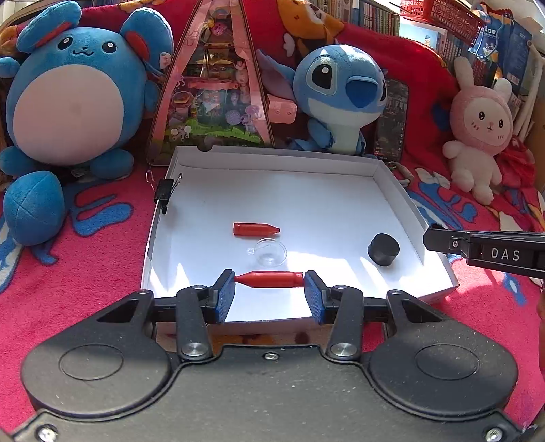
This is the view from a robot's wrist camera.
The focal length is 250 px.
Figure out whether the pink rabbit at (x=480, y=126) or the pink triangular toy house at (x=211, y=85) is nearer the camera. -> The pink triangular toy house
Figure out whether point (x=472, y=227) or the black binder clip at (x=165, y=190) is nearer the camera. -> The black binder clip at (x=165, y=190)
Figure out whether the white shallow box at (x=392, y=177) or point (x=314, y=254) is nearer the camera. -> Point (x=314, y=254)
